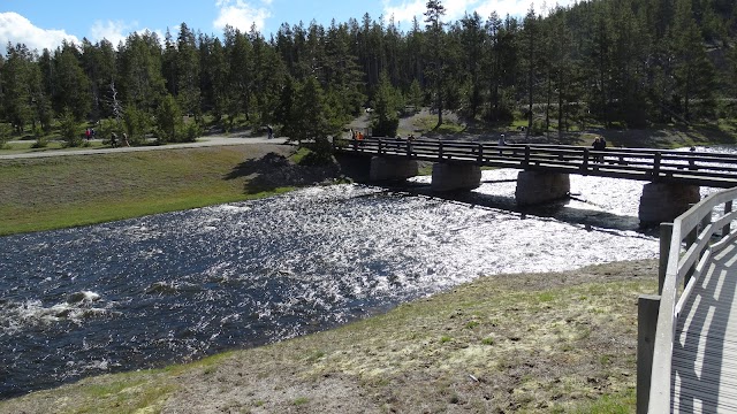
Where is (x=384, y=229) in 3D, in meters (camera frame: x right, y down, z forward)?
(0.89, 1.29, 30.23)

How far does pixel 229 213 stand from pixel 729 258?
31358 mm

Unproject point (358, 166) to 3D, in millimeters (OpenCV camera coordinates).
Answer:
(-980, -4094, 52625)

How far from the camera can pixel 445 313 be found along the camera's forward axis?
14.9 m

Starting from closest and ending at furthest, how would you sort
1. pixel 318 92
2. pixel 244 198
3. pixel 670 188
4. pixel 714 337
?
pixel 714 337 → pixel 670 188 → pixel 244 198 → pixel 318 92

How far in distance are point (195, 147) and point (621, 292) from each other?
1827 inches

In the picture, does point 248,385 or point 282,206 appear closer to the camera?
point 248,385

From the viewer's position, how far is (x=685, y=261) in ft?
25.6

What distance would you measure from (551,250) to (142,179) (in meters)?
34.4

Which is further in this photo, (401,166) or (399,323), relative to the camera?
(401,166)

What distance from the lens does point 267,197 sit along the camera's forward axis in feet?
142

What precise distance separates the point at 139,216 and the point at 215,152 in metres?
15.8

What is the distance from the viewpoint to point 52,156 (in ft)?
149

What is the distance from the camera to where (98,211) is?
38219mm

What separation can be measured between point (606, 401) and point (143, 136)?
62.8 m

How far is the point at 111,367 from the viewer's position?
14836 millimetres

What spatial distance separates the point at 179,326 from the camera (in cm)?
1752

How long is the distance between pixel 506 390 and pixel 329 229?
22302mm

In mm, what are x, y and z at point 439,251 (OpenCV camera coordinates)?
(3367, 2108, 24984)

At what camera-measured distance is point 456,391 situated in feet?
31.4

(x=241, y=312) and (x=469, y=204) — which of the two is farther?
(x=469, y=204)

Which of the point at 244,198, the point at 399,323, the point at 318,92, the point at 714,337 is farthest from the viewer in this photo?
the point at 318,92

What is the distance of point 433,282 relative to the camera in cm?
2059
